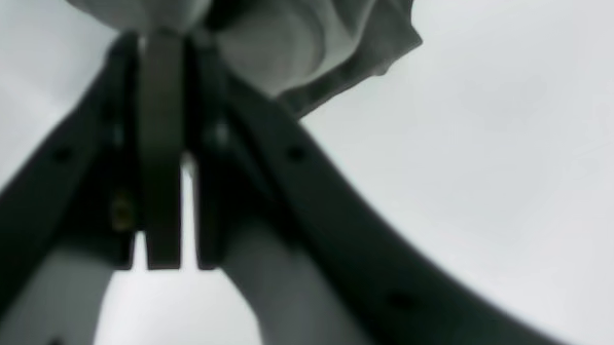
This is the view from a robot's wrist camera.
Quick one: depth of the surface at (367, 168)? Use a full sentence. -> The distance from the camera to the surface at (367, 168) is 270 mm.
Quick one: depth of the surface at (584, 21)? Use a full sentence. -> The distance from the camera to the surface at (584, 21) is 307 mm.
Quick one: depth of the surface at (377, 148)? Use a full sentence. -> The distance from the camera to the surface at (377, 148) is 273 mm.
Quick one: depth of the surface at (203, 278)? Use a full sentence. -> The distance from the camera to the surface at (203, 278) is 245 mm.
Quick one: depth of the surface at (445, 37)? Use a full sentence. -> The distance from the camera to the surface at (445, 37) is 285 mm.
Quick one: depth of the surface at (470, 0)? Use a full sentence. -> The distance from the camera to the surface at (470, 0) is 290 mm.
